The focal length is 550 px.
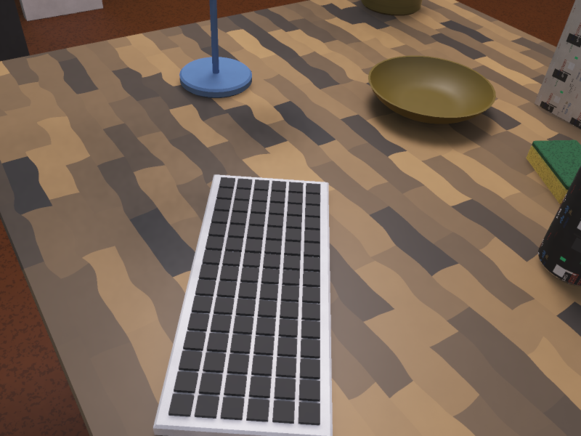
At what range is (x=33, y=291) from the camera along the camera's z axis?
495mm

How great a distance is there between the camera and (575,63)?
732 mm

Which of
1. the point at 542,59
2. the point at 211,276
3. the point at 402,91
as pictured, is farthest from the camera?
the point at 542,59

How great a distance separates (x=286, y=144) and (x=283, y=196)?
126 millimetres

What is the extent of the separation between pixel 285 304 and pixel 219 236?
4.24 inches

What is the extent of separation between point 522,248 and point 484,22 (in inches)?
24.44

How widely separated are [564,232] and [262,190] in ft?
1.00

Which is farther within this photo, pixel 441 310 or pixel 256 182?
pixel 256 182

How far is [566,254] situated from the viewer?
52.0 cm

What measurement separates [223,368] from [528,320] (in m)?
0.28

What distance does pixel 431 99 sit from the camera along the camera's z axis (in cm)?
79.1

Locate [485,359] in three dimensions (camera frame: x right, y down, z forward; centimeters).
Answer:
(16.7, 12.1, 46.8)

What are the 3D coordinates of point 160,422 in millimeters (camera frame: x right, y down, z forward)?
(-94, 148, 395)

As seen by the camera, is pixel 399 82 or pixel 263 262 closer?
pixel 263 262

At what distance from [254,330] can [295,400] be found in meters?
0.07

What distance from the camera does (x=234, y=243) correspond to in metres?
0.53

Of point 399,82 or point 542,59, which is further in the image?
point 542,59

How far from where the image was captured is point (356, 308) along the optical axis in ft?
1.64

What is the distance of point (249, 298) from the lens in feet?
1.59

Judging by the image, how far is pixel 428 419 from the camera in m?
0.42

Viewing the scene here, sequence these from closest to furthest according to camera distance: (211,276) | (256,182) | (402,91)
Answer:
(211,276), (256,182), (402,91)

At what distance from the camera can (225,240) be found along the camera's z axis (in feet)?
1.76

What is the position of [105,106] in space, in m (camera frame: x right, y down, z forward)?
(-0.249, -0.150, 0.736)
